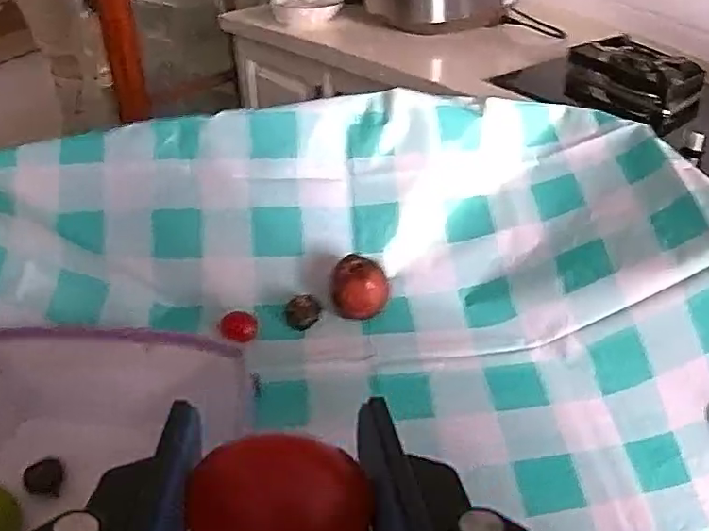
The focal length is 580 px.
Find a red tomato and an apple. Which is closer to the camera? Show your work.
Red tomato: at (276, 508), depth: about 9.5 cm
Apple: at (360, 287), depth: about 57.6 cm
Depths: 9.5 < 57.6
Closer: red tomato
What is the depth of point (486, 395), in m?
0.509
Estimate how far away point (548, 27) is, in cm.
108.9
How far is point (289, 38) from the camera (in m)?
1.137
